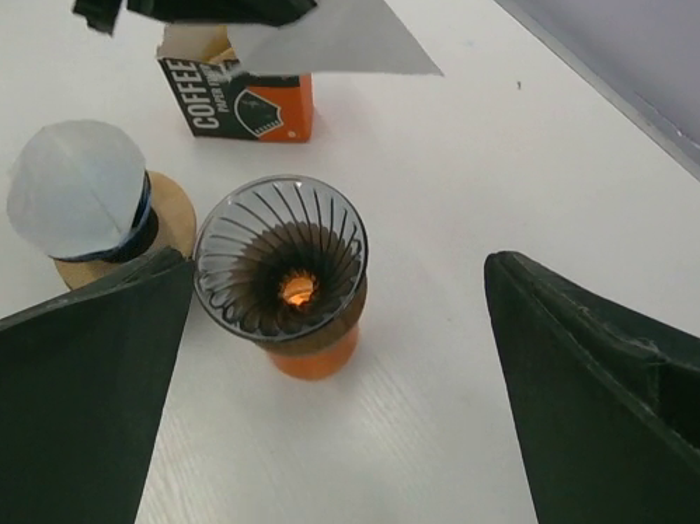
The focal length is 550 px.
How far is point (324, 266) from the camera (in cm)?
39.7
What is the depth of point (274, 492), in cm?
45.1
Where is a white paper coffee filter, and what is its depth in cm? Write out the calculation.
Location: (77, 175)
Endpoints: (13, 177), (138, 200)
Span in the image = sqrt((138 - 13)^2 + (200 - 177)^2) = 127 px
Physical span ≈ 9.4 cm
Depth = focal length * physical span / span in the image = 550 * 9.4 / 127 = 40.7 cm
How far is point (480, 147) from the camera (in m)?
0.614
